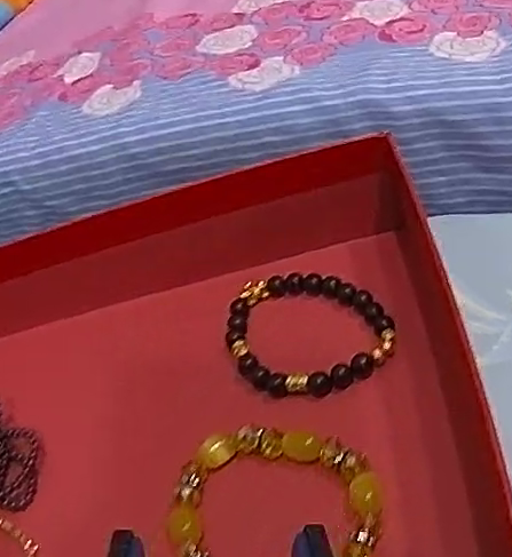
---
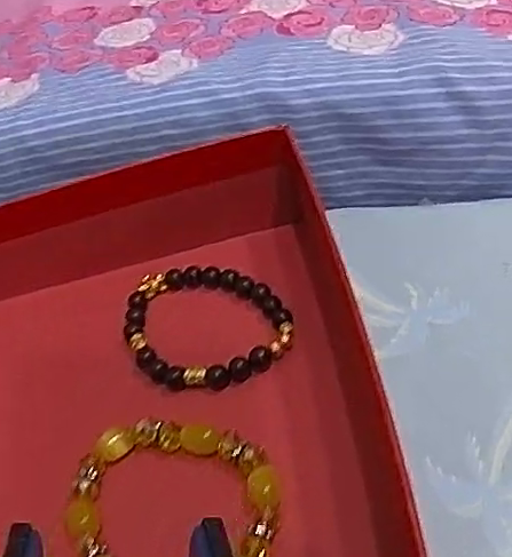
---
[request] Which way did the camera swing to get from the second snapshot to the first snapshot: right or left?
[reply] left
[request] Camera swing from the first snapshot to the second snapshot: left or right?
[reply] right
